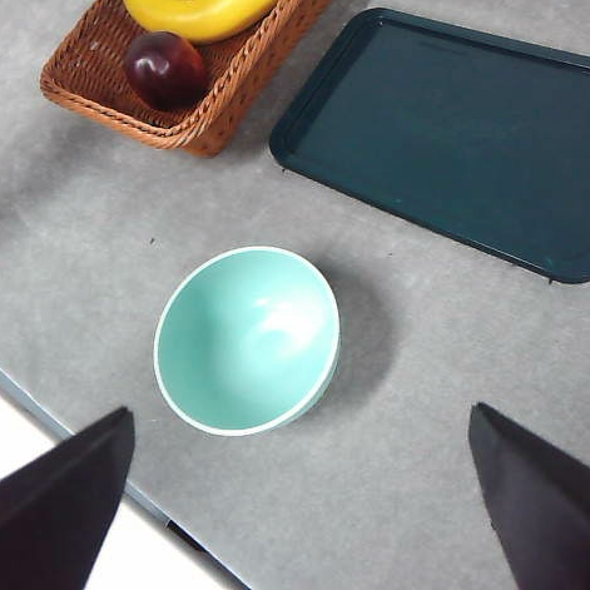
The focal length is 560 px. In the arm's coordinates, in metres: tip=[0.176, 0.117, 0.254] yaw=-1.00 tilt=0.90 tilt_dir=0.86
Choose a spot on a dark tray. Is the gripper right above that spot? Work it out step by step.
Dark tray: at (480, 139)
Going straight down, the gripper lands at: (438, 524)
Offset right in the picture ≈ 0.056 m
Offset up in the picture ≈ 0.253 m
Picture right, in the arm's axes = (cos(yaw), sin(yaw)) = (cos(-1.00), sin(-1.00)) = (0.540, -0.841)
Picture up, in the arm's axes = (-sin(yaw), cos(yaw)) = (0.841, 0.540)
Move = offset right · picture right + offset up · picture up = 0.056 · (0.540, -0.841) + 0.253 · (0.841, 0.540) = (0.243, 0.090) m
Target = tip + move = (0.176, 0.117) + (0.243, 0.090) = (0.419, 0.207) m
Distance to move = √(0.243² + 0.090²) = 0.259 m
Lined up (within 0.02 m)? 0.259 ≥ 0.02, so no
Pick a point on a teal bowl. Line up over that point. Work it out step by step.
Teal bowl: at (248, 341)
Going straight down, the gripper lands at: (438, 524)
Offset right in the picture ≈ -0.116 m
Offset up in the picture ≈ 0.119 m
Picture right, in the arm's axes = (cos(yaw), sin(yaw)) = (cos(-1.00), sin(-1.00)) = (0.540, -0.841)
Picture up, in the arm's axes = (-sin(yaw), cos(yaw)) = (0.841, 0.540)
Move = offset right · picture right + offset up · picture up = -0.116 · (0.540, -0.841) + 0.119 · (0.841, 0.540) = (0.037, 0.162) m
Target = tip + move = (0.176, 0.117) + (0.037, 0.162) = (0.213, 0.279) m
Distance to move = √(0.037² + 0.162²) = 0.166 m
Lined up to begin with (within 0.02 m)? 0.166 ≥ 0.02, so no
